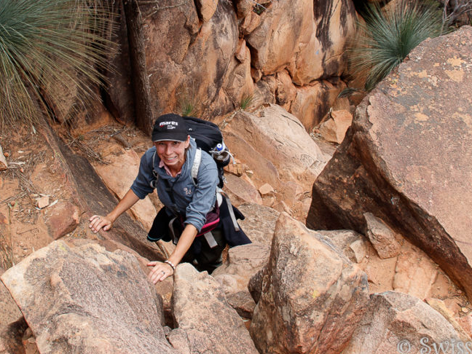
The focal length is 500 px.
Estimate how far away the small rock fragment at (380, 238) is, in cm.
358.0
